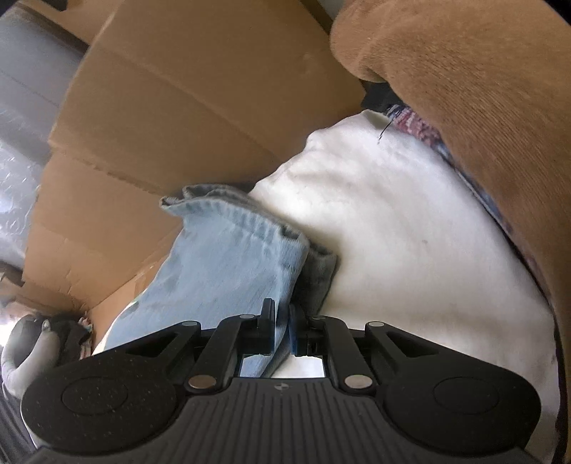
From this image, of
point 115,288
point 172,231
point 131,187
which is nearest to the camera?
point 131,187

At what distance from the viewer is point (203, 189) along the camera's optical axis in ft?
0.844

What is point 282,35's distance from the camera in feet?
0.468

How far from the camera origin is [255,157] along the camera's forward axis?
23.9cm

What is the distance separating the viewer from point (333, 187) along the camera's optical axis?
0.177 meters

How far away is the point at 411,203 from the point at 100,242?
39.3 cm

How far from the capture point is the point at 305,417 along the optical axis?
0.045m

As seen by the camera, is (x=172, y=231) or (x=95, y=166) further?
(x=172, y=231)

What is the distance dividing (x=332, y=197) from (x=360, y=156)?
0.115 feet

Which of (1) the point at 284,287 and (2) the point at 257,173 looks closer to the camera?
(1) the point at 284,287

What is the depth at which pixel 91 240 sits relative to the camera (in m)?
0.324

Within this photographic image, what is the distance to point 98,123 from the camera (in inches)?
6.70

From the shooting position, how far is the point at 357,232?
0.524 ft

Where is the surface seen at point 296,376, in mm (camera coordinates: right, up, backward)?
(9, -83, -151)

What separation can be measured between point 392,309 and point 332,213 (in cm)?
7.3

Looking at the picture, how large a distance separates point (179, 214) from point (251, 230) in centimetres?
10.9

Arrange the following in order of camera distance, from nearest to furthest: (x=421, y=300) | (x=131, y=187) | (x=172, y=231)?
(x=421, y=300), (x=131, y=187), (x=172, y=231)

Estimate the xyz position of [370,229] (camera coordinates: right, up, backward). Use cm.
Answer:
(5.3, 0.8, -15.5)

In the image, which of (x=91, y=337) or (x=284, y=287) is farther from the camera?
(x=91, y=337)

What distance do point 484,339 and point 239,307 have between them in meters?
0.169

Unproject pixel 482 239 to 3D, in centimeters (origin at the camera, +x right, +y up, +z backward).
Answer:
(10.6, 0.2, -11.2)

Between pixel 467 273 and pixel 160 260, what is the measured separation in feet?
1.234

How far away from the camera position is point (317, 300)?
0.522 ft
